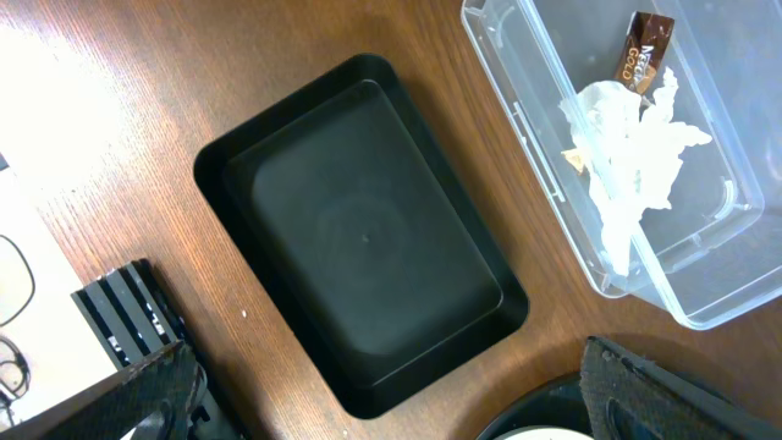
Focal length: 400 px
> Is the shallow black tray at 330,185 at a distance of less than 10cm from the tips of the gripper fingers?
no
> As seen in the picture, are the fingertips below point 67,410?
no
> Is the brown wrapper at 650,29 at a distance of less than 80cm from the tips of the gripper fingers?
yes
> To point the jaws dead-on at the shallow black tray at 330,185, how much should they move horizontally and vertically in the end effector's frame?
left 5.6cm / down 5.8cm
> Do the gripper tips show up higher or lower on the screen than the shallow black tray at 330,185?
lower
